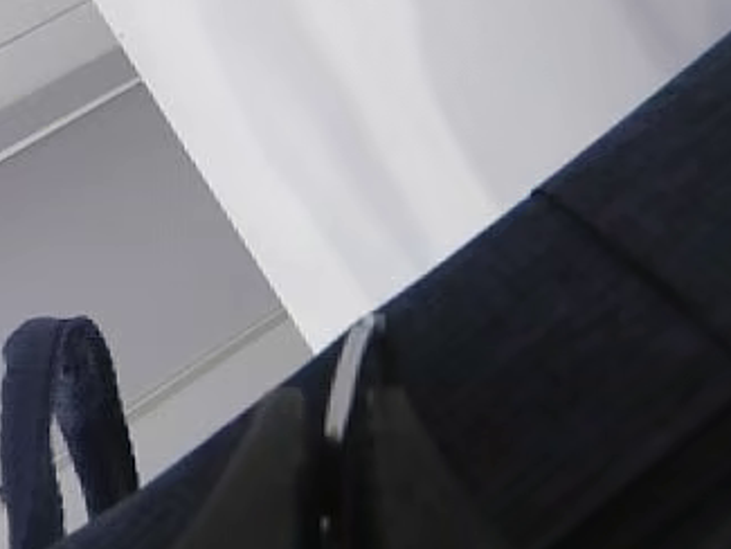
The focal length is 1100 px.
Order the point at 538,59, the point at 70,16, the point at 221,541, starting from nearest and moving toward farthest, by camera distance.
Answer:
the point at 221,541 < the point at 538,59 < the point at 70,16

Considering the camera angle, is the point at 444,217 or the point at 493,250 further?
the point at 444,217

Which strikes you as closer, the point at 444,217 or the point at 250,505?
the point at 250,505

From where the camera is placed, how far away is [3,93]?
3.822 ft

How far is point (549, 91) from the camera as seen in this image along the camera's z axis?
0.327 metres

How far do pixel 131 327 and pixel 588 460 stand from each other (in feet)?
3.709

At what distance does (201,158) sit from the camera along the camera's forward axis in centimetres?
77.0

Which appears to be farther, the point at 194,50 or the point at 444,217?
the point at 194,50

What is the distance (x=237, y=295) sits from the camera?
4.166 feet

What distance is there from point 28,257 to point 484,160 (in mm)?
922

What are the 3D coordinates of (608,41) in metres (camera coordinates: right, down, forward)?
(0.063, -0.061, 0.288)

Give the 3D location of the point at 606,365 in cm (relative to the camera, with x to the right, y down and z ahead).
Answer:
(3.0, 1.1, 14.1)

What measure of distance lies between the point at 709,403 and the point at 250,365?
1140 millimetres

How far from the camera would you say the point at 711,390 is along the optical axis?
0.137 metres

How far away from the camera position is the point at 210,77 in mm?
628

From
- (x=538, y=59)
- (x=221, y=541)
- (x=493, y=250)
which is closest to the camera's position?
(x=221, y=541)

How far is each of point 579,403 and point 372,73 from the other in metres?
0.306

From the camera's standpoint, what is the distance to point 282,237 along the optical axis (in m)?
0.700

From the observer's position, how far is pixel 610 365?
5.53 inches

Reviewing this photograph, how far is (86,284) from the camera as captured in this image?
1224 mm

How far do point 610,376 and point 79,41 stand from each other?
3.626 ft

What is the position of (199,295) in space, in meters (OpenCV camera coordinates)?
(-0.190, 0.024, 1.256)
